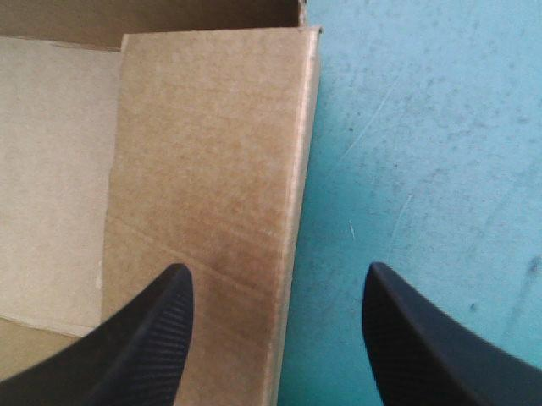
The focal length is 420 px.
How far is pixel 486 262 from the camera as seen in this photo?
22.5 centimetres

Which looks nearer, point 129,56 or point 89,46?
point 129,56

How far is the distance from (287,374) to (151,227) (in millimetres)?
134

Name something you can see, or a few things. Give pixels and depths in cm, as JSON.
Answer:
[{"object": "brown board", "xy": [211, 169], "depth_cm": 15.2}]

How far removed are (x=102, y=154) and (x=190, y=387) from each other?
6.03 inches

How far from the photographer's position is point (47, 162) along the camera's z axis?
0.853ft

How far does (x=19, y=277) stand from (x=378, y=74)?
25.1 cm

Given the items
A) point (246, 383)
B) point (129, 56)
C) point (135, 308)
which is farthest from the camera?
point (129, 56)

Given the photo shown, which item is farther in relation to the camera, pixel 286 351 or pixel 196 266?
pixel 286 351

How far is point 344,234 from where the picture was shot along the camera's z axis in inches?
9.29

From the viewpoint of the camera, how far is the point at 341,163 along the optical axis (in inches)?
9.23

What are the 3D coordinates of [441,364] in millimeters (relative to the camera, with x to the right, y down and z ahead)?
(29, 31, 71)

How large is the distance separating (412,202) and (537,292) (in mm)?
78

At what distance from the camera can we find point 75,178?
0.258 meters

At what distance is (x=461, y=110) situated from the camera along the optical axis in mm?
223

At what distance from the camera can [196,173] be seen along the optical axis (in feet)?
0.511

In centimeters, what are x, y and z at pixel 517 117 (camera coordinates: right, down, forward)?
(12.8, -3.4, 21.9)

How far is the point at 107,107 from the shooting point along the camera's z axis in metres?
0.253
